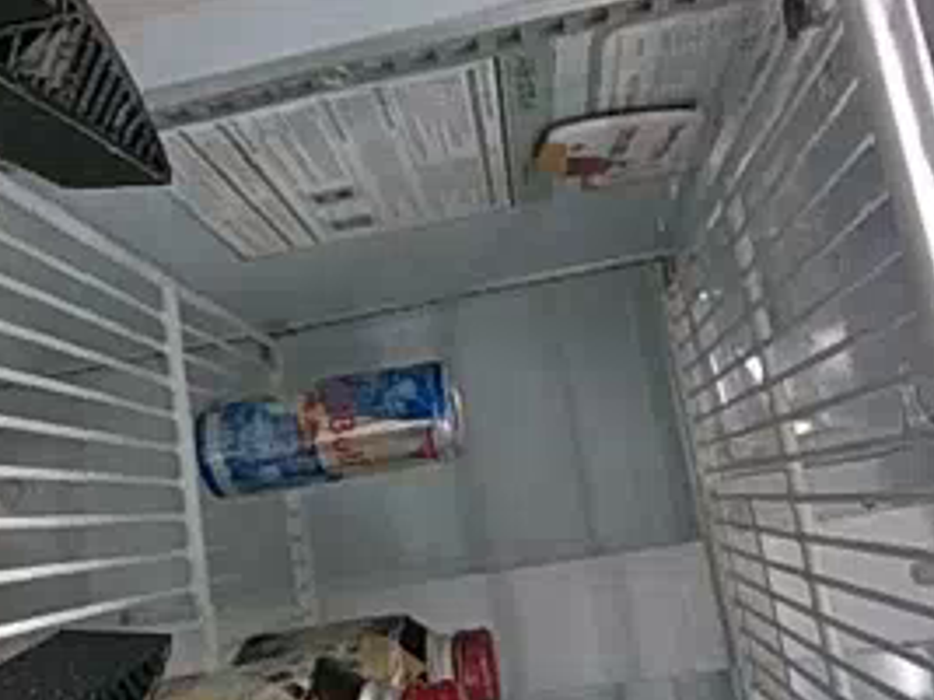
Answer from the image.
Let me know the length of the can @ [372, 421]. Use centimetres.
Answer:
13.0 centimetres
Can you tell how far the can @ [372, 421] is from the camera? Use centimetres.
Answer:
37.1 centimetres
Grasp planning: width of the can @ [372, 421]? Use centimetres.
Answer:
4.9 centimetres
